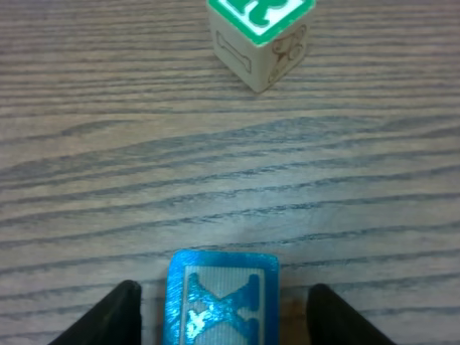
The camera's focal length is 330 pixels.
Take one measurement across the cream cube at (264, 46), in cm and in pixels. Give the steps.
Physical size ≈ 3.8 cm
Opposite edges: (213, 46), (306, 46)
Size in pixels = 306 - 213 = 93 px
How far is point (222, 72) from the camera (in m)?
0.143
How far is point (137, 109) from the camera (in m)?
0.140
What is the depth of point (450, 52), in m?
0.141
